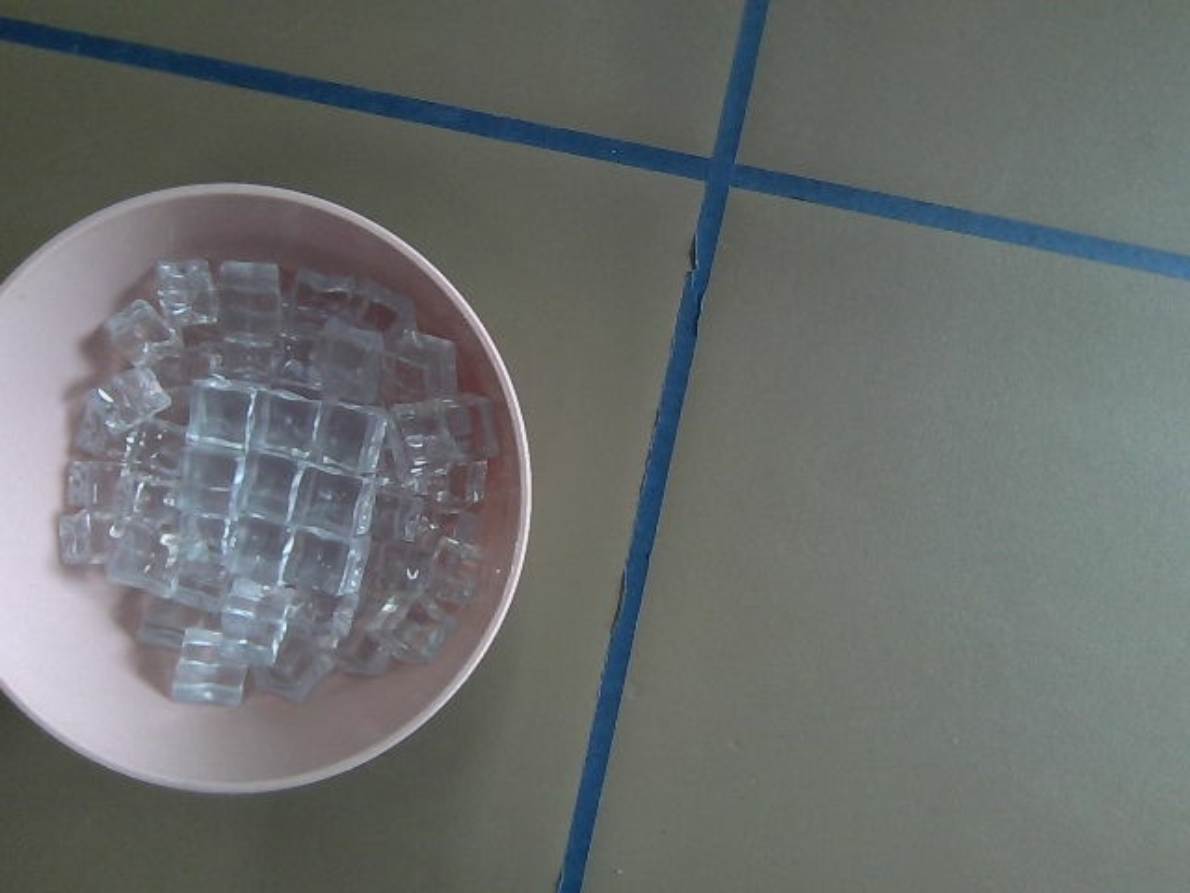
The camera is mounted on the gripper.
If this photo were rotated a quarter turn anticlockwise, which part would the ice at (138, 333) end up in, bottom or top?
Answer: bottom
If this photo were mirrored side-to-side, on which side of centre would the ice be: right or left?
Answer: right
